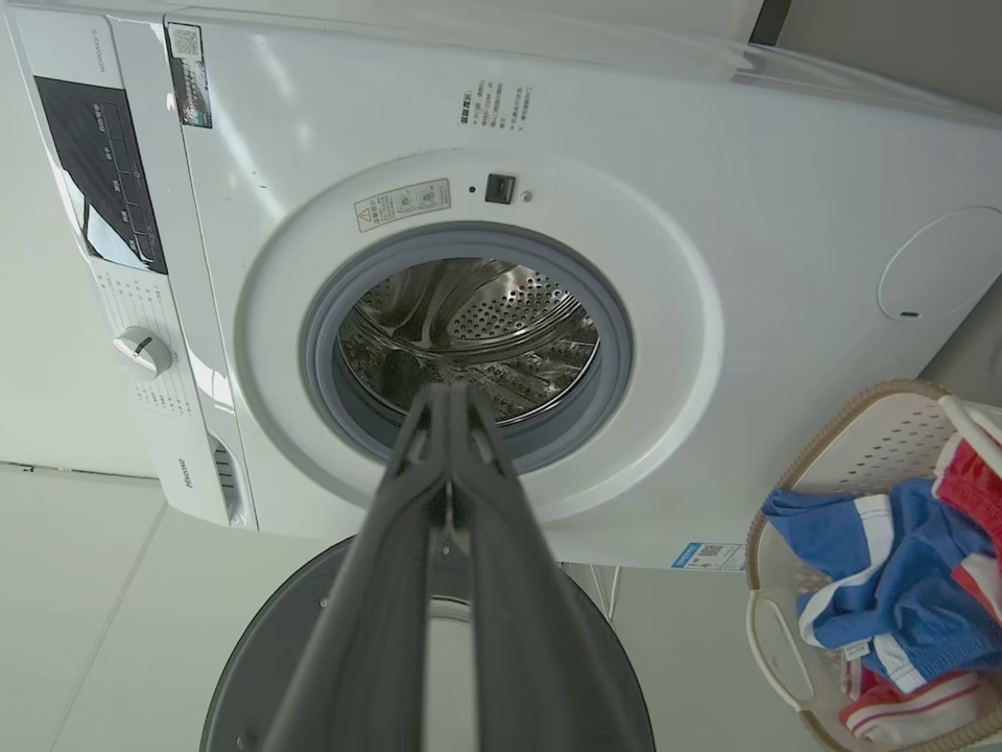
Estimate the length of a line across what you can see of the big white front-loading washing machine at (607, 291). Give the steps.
Physical size ≈ 80.3 cm
Edge pixels: (79, 242), (957, 324)
Apparent size = √((957 − 79)² + (324 − 242)²) = 882 px
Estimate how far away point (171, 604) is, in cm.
102.0
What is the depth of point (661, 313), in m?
0.484
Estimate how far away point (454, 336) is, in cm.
95.8
